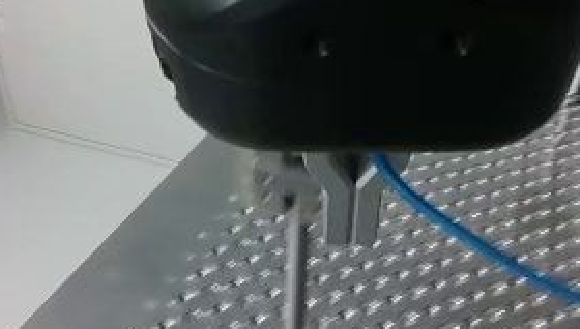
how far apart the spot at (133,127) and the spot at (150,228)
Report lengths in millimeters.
1278 millimeters

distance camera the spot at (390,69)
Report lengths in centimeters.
9.1 centimeters

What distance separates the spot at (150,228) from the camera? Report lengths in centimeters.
36.8 centimeters

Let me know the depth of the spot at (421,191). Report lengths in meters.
0.410 meters

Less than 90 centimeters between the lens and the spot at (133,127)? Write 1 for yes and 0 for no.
0

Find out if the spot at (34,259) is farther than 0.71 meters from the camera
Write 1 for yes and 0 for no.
1

